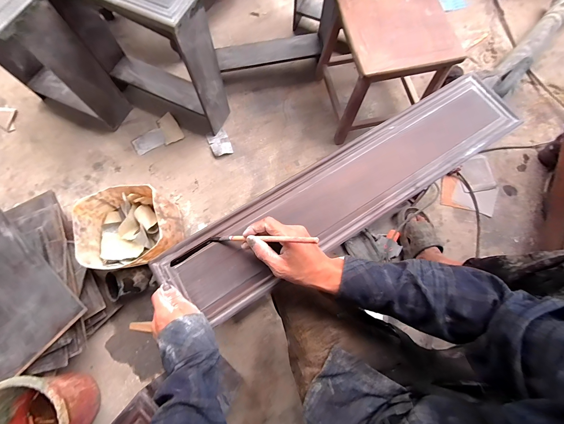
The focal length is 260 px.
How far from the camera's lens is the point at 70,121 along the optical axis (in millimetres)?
917

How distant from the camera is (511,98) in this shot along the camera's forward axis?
0.94 metres

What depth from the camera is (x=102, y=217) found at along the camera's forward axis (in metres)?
0.75

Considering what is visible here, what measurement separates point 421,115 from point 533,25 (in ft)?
3.12

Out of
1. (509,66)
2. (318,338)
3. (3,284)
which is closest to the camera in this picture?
(318,338)

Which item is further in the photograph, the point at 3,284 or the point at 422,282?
the point at 3,284

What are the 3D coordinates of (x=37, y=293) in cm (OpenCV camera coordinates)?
(-58.7, 19.5, 62.1)

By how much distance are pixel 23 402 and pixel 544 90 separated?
189.3 centimetres

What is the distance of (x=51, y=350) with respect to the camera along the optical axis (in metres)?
0.60

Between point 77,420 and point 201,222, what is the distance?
1.795 ft

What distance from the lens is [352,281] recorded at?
363 mm

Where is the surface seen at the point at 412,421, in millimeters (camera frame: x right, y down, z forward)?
(153, 245, 303)

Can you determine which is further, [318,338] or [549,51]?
[549,51]

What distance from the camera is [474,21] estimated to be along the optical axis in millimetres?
1040

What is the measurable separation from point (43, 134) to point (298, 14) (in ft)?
3.33

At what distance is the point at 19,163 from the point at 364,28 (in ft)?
3.80

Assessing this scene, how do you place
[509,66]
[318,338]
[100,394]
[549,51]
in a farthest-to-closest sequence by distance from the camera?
[549,51] > [509,66] > [100,394] > [318,338]

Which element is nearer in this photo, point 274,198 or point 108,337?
point 274,198

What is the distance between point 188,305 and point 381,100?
1.03 m

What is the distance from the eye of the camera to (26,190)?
0.85m

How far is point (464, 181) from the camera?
34.36 inches

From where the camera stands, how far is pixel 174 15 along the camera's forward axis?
0.55 meters

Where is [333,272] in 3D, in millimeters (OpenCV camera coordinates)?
(74, 87, 372)
